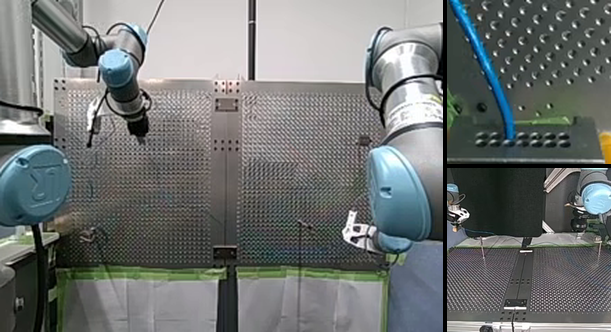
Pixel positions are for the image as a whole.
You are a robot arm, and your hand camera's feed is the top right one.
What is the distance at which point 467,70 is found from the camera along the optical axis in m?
0.436

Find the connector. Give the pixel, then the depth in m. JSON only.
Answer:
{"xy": [523, 152], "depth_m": 0.111}

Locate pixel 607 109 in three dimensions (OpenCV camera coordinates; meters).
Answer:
(0.074, 0.026, 0.429)

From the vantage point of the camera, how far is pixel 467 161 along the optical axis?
0.358 feet

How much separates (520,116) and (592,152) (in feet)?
1.161

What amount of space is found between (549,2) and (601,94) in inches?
4.21

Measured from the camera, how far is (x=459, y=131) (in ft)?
0.388

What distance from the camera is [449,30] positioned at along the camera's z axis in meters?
0.406

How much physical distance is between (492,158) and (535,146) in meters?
0.012

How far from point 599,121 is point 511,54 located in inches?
4.41

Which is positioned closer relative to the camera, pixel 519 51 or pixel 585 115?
pixel 519 51

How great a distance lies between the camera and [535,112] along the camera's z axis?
1.491 ft

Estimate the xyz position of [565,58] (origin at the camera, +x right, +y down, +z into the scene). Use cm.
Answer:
(3.2, -2.0, 39.8)

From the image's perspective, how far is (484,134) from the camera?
0.385ft

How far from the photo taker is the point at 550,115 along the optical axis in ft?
1.482

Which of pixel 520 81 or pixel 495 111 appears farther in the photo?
pixel 495 111

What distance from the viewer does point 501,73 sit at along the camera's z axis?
427mm
